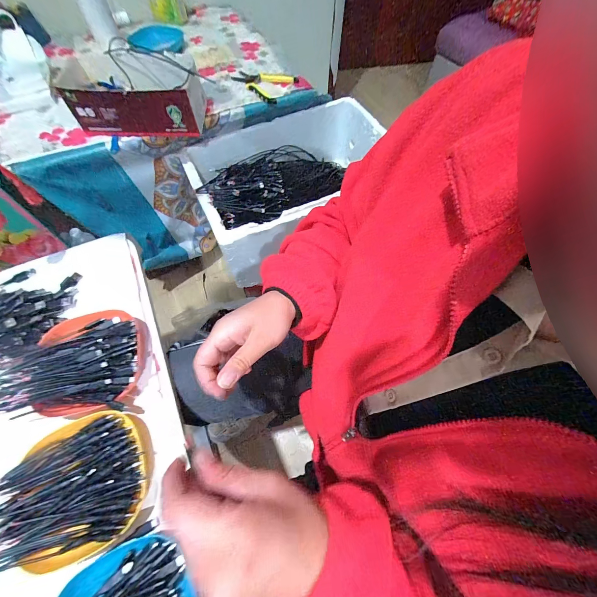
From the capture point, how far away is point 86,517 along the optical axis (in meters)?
0.295

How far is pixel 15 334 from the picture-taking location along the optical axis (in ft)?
1.302

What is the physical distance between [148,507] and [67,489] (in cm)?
8.9

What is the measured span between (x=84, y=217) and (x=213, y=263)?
422 millimetres

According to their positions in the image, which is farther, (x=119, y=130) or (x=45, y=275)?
(x=119, y=130)

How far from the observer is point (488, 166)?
0.163m

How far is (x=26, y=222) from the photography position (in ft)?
2.328

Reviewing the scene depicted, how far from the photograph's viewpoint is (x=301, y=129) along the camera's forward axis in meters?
0.785

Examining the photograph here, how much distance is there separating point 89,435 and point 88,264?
30.4 cm

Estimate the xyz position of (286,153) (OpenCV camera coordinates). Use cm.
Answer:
(-3.4, -41.4, 78.4)

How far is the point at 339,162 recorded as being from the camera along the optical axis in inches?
36.05

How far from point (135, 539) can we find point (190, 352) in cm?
22.1

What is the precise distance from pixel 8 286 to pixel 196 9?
93.8 cm

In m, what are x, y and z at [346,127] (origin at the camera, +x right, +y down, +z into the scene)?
(0.145, -0.518, 0.834)

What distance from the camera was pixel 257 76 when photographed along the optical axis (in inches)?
27.57

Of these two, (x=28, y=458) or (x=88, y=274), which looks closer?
(x=28, y=458)

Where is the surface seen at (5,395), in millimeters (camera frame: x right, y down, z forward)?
(-355, 118, 333)

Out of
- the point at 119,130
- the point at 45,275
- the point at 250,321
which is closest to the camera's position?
the point at 250,321

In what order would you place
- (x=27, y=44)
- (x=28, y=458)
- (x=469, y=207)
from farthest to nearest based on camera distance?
(x=27, y=44), (x=28, y=458), (x=469, y=207)

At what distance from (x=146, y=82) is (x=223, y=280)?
61.0 cm

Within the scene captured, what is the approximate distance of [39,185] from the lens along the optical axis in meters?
0.590

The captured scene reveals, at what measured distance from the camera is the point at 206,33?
2.622ft

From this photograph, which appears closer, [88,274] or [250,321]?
[250,321]
